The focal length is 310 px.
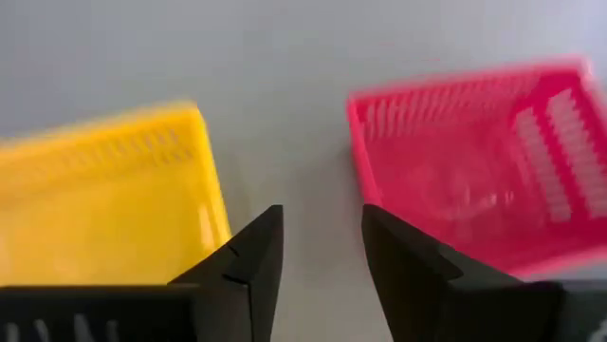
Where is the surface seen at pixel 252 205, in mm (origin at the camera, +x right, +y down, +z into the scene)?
(-32, 24, 205)

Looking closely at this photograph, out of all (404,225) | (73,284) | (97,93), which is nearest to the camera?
(404,225)

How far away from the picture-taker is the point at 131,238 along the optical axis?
0.625ft

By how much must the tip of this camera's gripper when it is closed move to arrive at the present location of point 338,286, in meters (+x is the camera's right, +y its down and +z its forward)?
(0.012, 0.055, 0.084)

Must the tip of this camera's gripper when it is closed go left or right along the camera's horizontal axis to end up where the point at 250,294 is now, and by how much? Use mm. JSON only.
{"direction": "left", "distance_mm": 21}

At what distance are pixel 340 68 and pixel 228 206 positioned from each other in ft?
0.44

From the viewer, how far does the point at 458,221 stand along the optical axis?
0.683 ft

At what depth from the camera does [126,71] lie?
23.7 cm

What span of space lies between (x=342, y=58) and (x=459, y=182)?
0.419ft

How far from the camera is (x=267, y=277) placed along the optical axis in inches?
3.01

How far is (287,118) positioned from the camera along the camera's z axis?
0.23 metres

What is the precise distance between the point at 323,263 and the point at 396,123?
106 mm

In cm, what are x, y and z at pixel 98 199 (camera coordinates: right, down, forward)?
(-13.0, 2.0, 19.6)

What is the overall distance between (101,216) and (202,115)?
9.2 centimetres

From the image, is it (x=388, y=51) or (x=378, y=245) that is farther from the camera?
(x=388, y=51)

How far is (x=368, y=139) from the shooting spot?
0.22 m

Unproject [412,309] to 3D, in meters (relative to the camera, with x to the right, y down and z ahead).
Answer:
(0.026, 0.032, 0.071)

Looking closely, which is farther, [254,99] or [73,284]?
[254,99]

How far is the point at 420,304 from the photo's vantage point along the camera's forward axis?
67 mm

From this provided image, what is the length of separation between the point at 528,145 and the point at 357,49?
0.15 meters

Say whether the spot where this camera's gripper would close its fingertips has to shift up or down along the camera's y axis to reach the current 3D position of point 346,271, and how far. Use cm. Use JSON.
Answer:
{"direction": "down", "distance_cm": 4.6}

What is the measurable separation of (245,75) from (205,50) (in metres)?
0.04

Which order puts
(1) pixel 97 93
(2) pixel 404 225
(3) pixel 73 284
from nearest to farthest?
(2) pixel 404 225
(3) pixel 73 284
(1) pixel 97 93

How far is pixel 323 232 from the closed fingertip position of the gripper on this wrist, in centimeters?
9.6

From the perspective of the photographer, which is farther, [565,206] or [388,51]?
[388,51]

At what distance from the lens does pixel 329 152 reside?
0.22 meters

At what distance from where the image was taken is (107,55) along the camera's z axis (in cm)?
24.0
